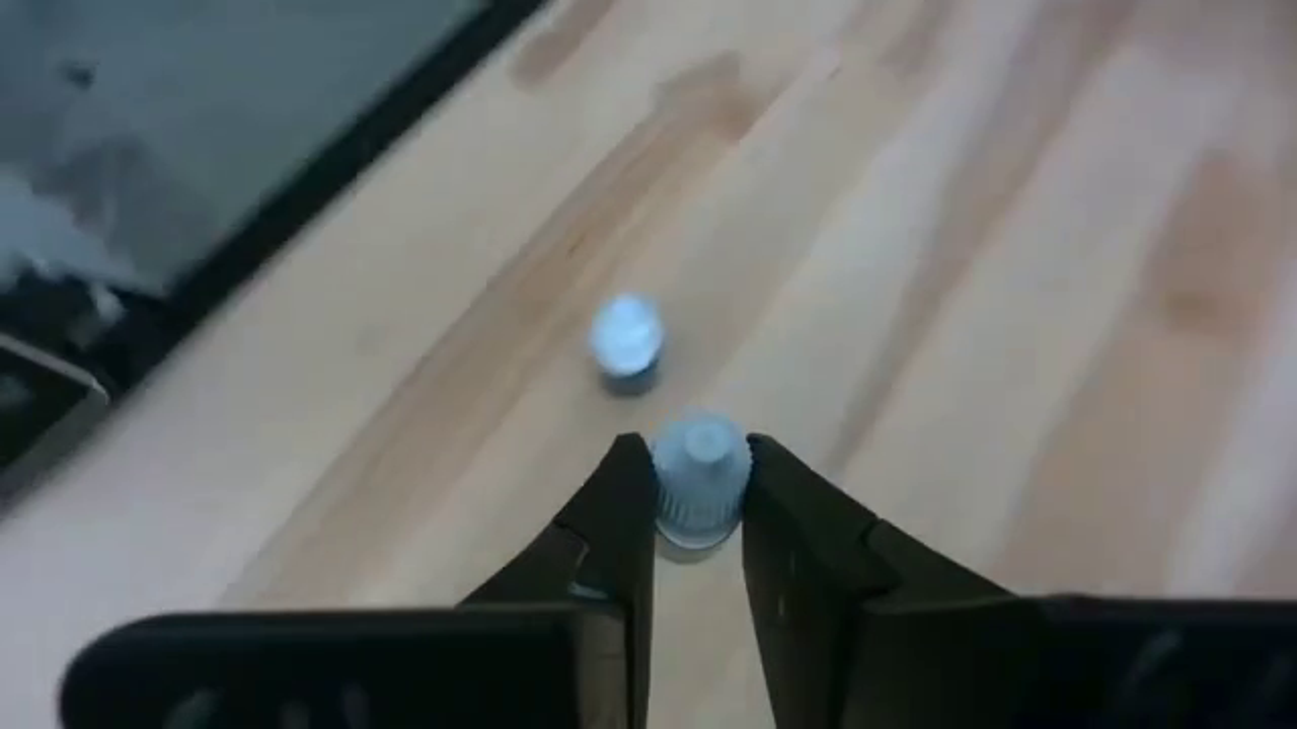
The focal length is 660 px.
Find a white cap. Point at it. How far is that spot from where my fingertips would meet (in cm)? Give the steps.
Where the fingertips would meet: at (707, 475), depth: about 10.9 cm
White cap: at (700, 446), depth: about 9.4 cm
Forward = object depth - fingertip depth = 9.4 - 10.9 = -1.5 cm
Right of the fingertips: about -0.2 cm
Down from the fingertips: about -0.7 cm
Total distance = sqrt(forward^2 + right^2 + down^2) = sqrt((-1.5)^2 + (-0.2)^2 + (-0.7)^2) = 1.7 cm
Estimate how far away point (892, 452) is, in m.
0.195
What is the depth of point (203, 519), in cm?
18.8
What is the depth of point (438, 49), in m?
0.249
